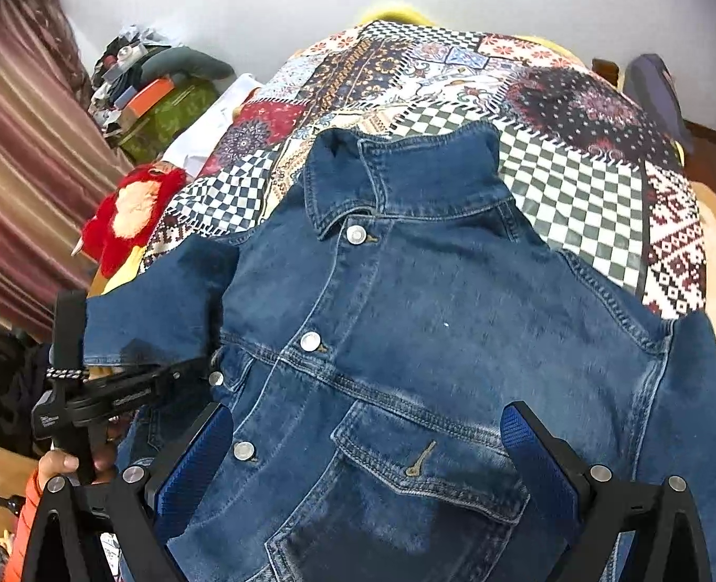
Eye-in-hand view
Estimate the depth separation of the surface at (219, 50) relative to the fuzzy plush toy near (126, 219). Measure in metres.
0.651

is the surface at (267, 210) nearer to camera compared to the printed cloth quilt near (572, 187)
No

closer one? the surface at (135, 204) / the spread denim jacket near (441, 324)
spread denim jacket near (441, 324)

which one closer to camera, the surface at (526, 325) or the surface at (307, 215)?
surface at (526, 325)

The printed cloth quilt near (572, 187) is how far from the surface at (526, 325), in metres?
0.154

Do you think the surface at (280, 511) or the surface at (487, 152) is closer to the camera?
surface at (280, 511)

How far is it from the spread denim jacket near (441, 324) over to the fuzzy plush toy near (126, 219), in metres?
0.659

